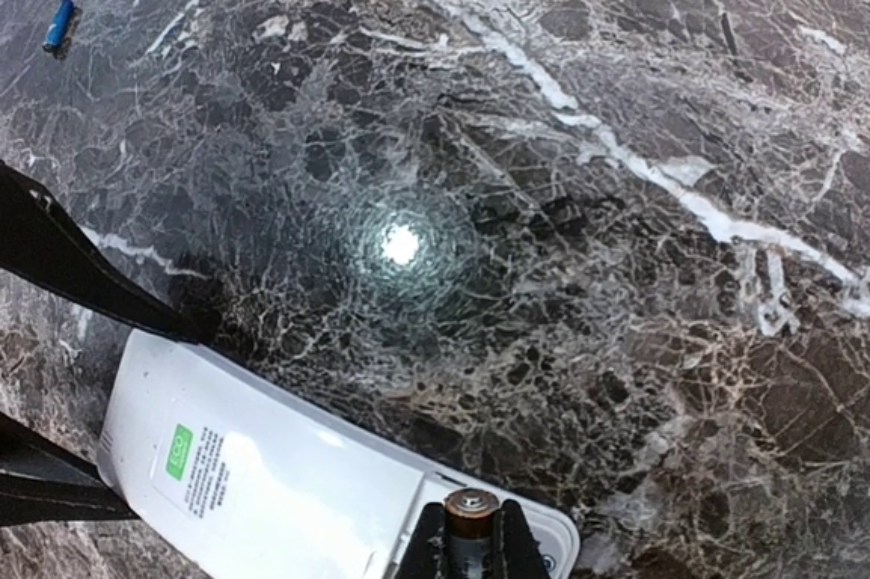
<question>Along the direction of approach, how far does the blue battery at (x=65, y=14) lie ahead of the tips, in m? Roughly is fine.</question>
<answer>Only counting the approach direction, the blue battery at (x=65, y=14) is forward of the fingertip plane by 0.22 meters.</answer>
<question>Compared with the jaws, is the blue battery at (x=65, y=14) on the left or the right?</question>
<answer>Measured against the claw, the blue battery at (x=65, y=14) lies left.</answer>
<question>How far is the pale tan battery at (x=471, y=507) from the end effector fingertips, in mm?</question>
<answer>Distance from the claw tips to the pale tan battery at (x=471, y=507) is estimated at 17 millimeters.</answer>
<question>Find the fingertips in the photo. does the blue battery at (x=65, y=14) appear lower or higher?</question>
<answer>In the photo, the blue battery at (x=65, y=14) appears higher than the fingertips.</answer>
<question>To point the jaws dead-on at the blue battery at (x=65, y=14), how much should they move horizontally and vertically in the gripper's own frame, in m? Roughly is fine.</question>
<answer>The sideways and vertical offset from the gripper's axis to the blue battery at (x=65, y=14) is 0.26 meters left and 0.13 meters up.</answer>
